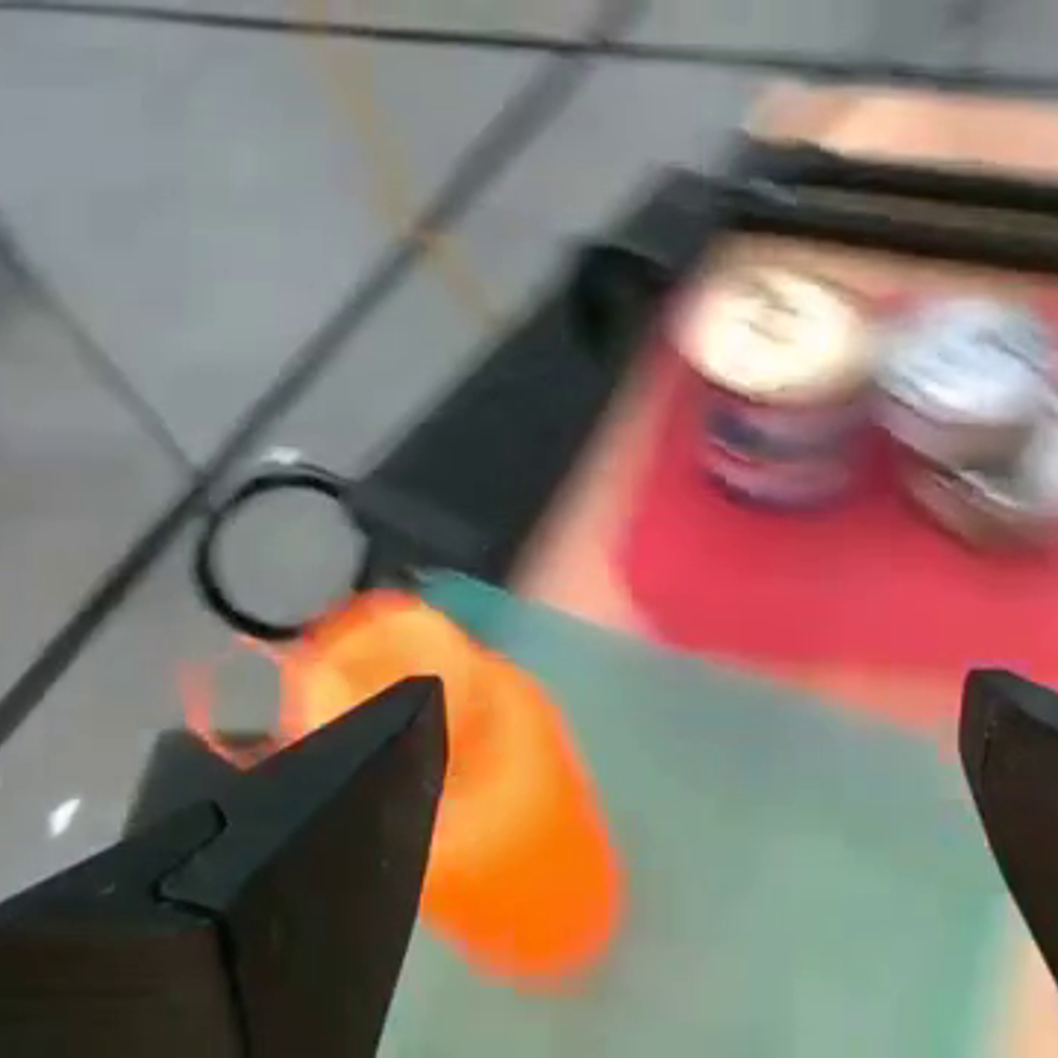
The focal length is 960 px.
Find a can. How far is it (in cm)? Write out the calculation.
Location: (774, 336)
Endpoints: (777, 271), (777, 504)
Apparent span = 504 - 271 = 233 px
True span ~ 10.9 cm
Depth = focal length * true span / apparent span = 960 * 10.9 / 233 = 44.9 cm
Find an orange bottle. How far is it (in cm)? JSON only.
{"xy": [521, 900], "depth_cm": 27.3}
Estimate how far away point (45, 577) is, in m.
1.678
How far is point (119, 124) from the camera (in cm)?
269.4
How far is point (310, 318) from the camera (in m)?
2.004
